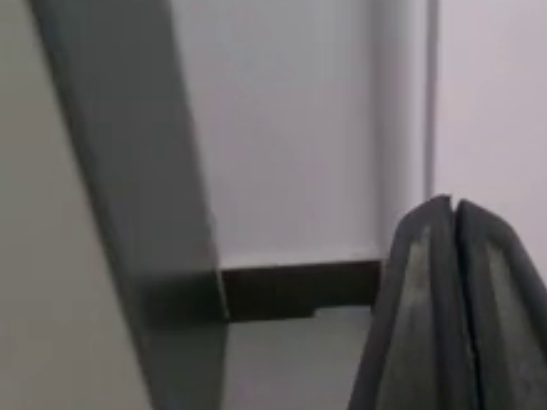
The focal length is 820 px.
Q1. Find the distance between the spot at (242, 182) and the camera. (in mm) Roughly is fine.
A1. Roughly 752 mm

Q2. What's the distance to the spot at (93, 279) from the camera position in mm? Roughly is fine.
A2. Roughly 483 mm

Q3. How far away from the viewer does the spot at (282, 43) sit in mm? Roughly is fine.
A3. Roughly 672 mm

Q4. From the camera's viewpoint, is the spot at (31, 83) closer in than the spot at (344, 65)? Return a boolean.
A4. True

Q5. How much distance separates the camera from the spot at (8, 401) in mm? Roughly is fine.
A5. Roughly 540 mm

